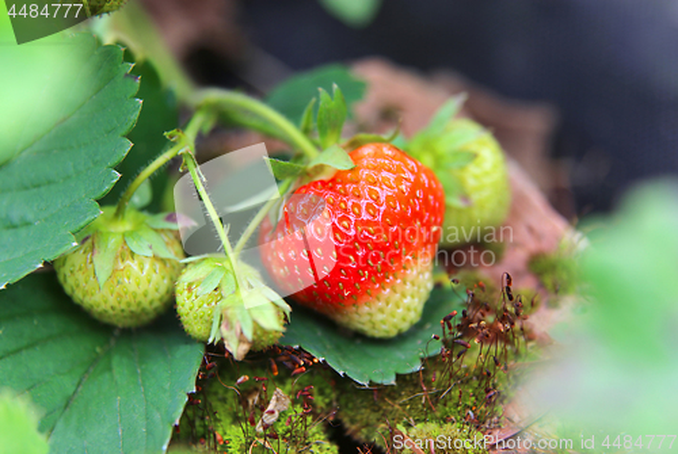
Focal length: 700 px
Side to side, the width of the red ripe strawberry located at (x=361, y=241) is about 2.8 centimeters.
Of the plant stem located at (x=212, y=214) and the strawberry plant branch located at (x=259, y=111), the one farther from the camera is the strawberry plant branch.
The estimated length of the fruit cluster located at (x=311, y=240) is 7.1 centimeters.
